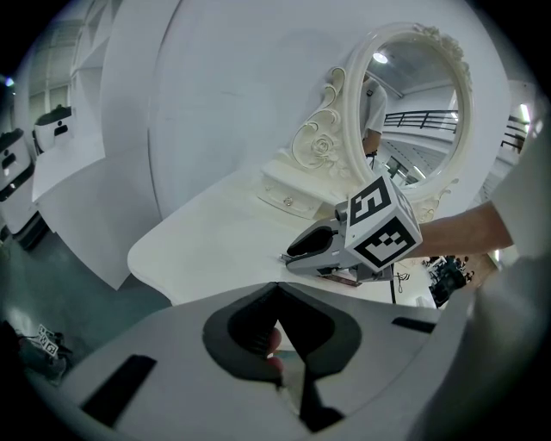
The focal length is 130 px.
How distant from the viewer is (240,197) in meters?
0.339

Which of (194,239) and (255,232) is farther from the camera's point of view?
(255,232)

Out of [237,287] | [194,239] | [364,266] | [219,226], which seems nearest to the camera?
[364,266]

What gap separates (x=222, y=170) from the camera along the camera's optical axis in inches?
19.23

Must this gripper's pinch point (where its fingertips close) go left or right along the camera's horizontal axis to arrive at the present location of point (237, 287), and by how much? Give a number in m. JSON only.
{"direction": "left", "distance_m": 0.064}

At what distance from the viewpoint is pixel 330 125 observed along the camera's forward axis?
30.3cm

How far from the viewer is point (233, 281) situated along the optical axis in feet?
0.582

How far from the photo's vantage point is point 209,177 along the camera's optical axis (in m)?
0.519

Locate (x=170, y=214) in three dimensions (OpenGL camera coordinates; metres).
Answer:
(-0.709, 0.037, -0.733)

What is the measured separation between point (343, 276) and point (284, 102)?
19.49 inches

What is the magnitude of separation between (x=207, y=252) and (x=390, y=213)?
24.0cm

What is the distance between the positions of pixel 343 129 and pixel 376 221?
0.336 m

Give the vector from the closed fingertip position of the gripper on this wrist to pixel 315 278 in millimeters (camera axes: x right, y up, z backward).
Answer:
(68, -59, -119)

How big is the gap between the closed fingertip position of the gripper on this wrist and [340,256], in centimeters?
8.8

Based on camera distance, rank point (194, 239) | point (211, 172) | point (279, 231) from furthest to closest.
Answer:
point (211, 172)
point (279, 231)
point (194, 239)

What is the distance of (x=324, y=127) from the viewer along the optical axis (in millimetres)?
310

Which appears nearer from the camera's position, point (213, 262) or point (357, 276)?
point (357, 276)

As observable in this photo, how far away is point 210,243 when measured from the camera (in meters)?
0.209

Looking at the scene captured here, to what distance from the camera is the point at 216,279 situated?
16.9cm

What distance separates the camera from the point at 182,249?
0.181m

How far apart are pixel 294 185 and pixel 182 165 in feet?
1.810

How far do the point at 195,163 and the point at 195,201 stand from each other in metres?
0.345

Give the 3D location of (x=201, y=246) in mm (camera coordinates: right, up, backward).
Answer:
(-125, -46, -198)

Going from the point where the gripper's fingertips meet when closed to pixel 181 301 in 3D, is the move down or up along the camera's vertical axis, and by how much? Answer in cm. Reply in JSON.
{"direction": "down", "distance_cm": 5.3}

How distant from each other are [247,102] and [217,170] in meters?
0.280

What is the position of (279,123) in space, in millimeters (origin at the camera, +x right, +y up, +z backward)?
(12, 307, -360)

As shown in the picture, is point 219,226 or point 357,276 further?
point 219,226
